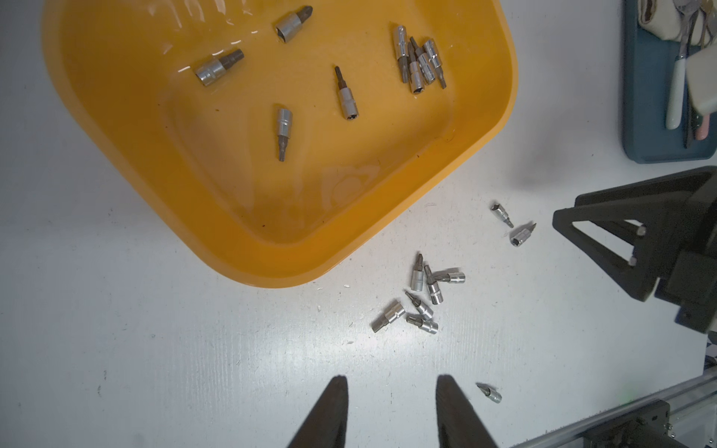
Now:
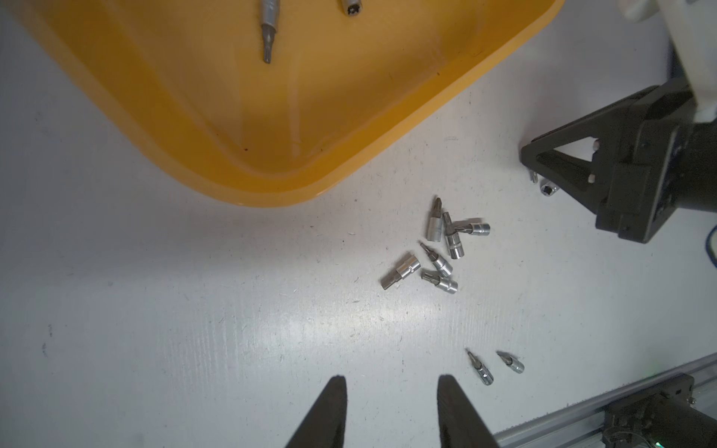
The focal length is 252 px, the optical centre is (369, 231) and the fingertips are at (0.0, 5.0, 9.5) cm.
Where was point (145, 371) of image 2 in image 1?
[175, 407]
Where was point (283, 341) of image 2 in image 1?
[288, 379]
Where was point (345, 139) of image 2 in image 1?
[341, 213]
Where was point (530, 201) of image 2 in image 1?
[501, 251]
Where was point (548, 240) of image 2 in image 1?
[519, 283]
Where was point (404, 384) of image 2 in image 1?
[393, 414]
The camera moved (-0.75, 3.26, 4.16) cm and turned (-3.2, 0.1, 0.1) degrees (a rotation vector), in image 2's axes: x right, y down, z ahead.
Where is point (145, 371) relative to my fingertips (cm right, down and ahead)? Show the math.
Same point in image 1: (175, 407)
Lens distortion: small
With the camera's turn undone = (175, 407) rotated by (3.2, -0.1, -0.1) degrees = (182, 387)
Parallax in x = 182 - 145 = 37 px
Pixels from centre = 182 - 369 = -187 px
Depth = (focal length * move right - pixels from centre * move ahead) / parallax = (252 * (-0.75) - (-187) * 4.16) / 37 = (-189 - (-777.92)) / 37 = 588.92 / 37 = 15.9 cm
Right of the camera ≈ -14.3 cm
Down from the camera ≈ 8.3 cm
Offset = (right, down, depth) - fingertips = (-14.3, 8.3, 15.9) - (0.0, 5.0, 9.5) = (-14.3, 3.3, 6.4) cm
Between the fingers? no
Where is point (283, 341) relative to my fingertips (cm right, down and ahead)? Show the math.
Same point in image 1: (288, 379)
Lens distortion: small, but non-square pixels can throw off triangulation
Depth ≈ 18.3 cm
Right of the camera ≈ -6.3 cm
Down from the camera ≈ 7.5 cm
Offset = (right, down, depth) - fingertips = (-6.3, 7.5, 18.3) - (0.0, 5.0, 9.5) = (-6.3, 2.5, 8.8) cm
Between the fingers? no
